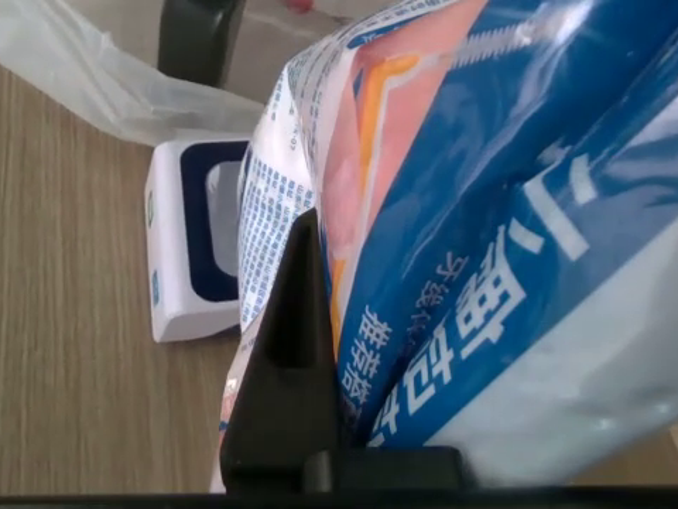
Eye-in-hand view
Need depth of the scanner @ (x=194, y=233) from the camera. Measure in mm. 215
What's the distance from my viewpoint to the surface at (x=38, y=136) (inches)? 9.9
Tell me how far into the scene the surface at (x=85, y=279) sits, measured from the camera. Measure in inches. 9.2
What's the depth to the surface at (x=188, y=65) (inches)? 9.9
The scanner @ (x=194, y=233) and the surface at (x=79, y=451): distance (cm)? 11.3
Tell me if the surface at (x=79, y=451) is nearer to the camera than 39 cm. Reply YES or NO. YES
